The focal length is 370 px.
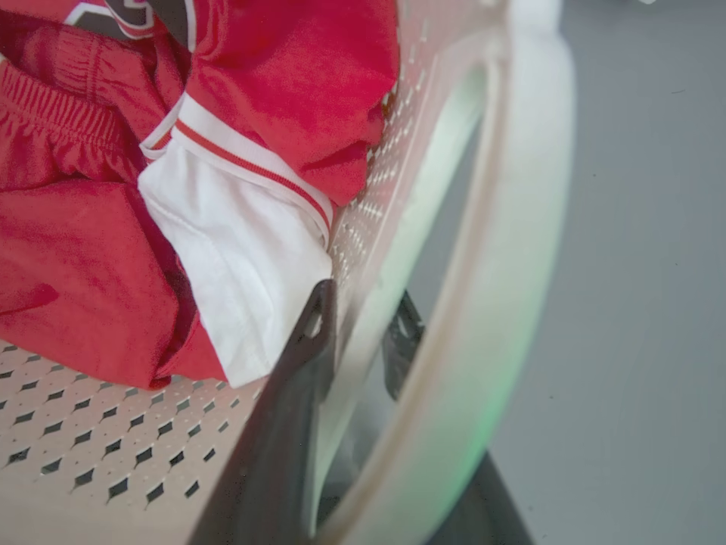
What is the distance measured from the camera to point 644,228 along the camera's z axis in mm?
455

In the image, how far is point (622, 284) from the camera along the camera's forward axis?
45.4cm

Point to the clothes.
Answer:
(233,265)

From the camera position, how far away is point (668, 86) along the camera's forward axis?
1.486ft

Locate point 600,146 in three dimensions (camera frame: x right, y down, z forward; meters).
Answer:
(0.288, -0.153, 0.451)

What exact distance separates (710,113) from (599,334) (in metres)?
0.314

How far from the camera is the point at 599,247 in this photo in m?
0.451

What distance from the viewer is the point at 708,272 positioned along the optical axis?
460 mm

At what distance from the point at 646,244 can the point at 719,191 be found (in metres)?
0.122

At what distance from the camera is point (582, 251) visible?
44.9 centimetres

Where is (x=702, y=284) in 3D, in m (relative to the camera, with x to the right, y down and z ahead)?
(0.422, 0.016, 0.460)

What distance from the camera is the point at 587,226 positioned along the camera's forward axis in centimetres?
45.0

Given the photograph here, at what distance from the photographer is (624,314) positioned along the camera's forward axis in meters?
0.453

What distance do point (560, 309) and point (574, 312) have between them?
0.73 inches

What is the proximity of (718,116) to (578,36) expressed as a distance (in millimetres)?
206
